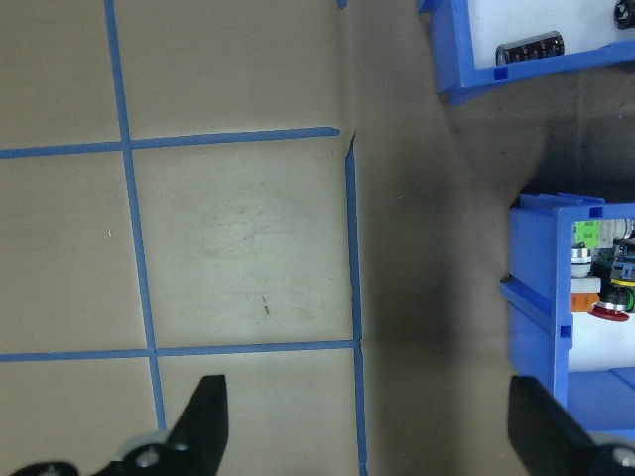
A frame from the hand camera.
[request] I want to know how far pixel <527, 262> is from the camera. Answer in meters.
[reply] 0.459m
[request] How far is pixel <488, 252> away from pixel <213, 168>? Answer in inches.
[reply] 12.4in
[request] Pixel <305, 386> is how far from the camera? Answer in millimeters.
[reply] 539mm
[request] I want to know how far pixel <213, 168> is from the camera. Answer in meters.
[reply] 0.501m
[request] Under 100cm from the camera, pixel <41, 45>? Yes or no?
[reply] yes
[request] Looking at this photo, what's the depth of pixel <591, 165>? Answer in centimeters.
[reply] 48.3cm
